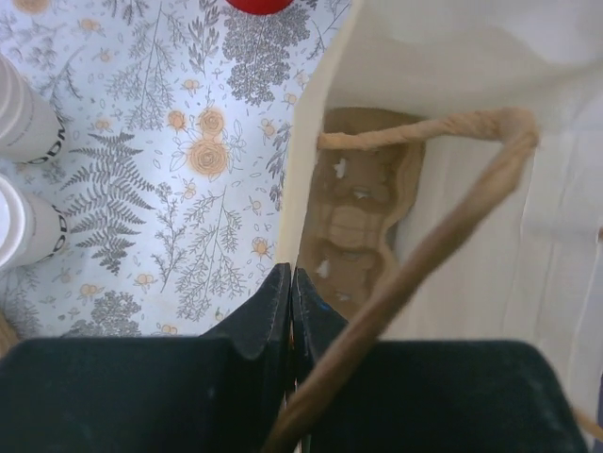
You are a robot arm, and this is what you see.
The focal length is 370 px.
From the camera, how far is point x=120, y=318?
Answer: 0.398 metres
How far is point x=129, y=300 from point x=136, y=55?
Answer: 0.278 metres
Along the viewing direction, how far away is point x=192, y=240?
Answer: 0.414 metres
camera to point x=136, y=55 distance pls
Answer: 0.420 metres
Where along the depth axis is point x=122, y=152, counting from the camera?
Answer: 0.410 metres
